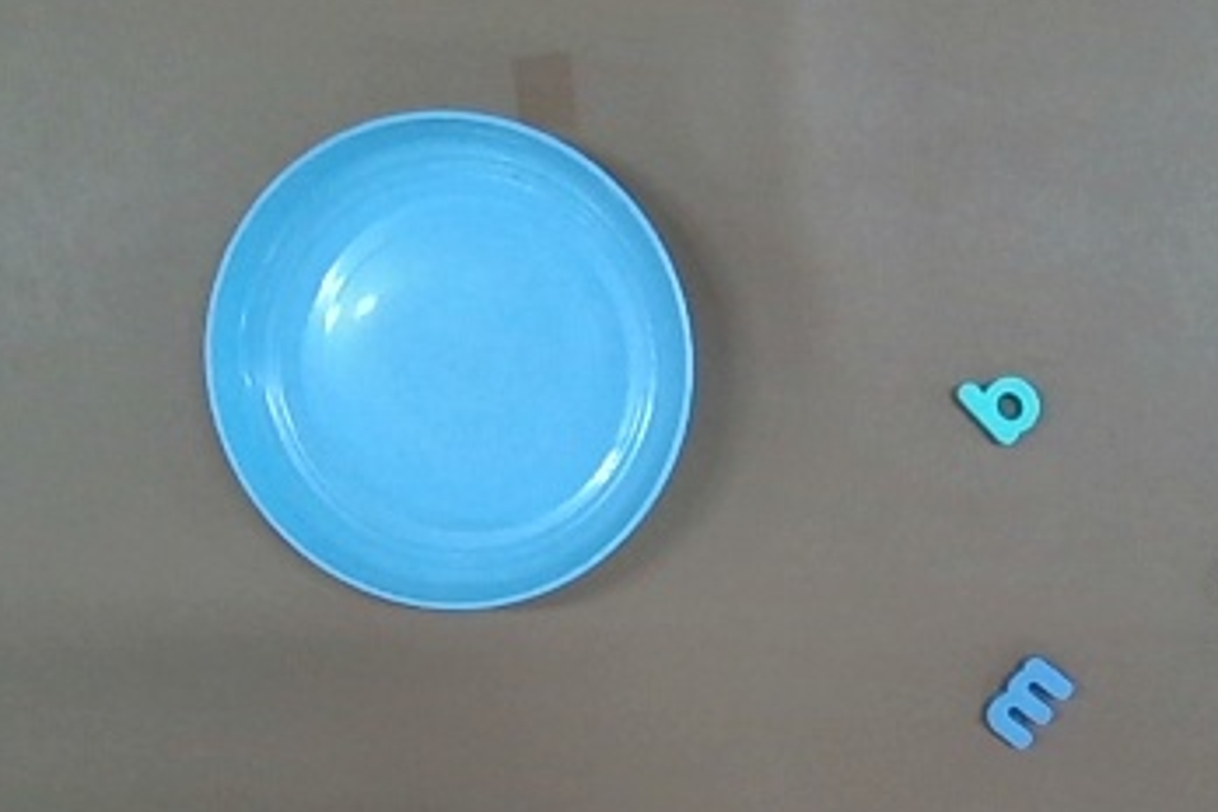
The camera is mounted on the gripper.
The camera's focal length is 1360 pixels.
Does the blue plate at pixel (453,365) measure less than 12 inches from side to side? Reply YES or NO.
YES
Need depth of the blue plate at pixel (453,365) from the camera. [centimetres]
56.5 centimetres, roughly.
